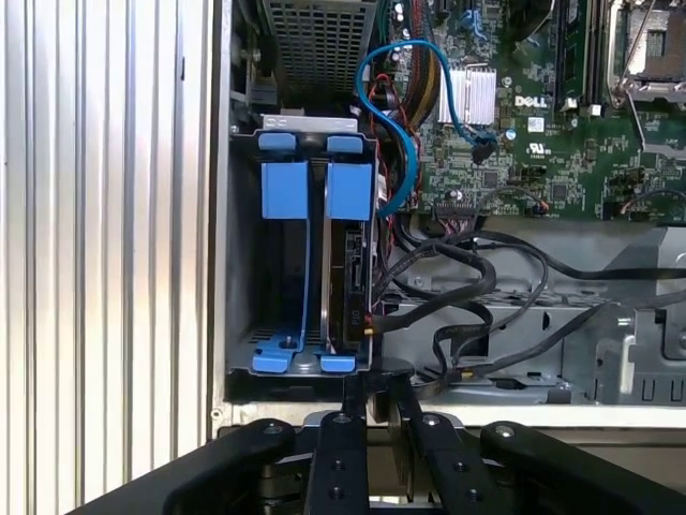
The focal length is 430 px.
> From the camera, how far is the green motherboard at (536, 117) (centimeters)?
34.0 cm
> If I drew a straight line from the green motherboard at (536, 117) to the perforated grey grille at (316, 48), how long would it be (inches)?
7.9 in
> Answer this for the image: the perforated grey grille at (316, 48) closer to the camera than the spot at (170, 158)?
yes
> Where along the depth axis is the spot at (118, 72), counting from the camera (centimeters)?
34.0 cm
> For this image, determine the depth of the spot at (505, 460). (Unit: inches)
3.7 in
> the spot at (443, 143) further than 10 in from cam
yes
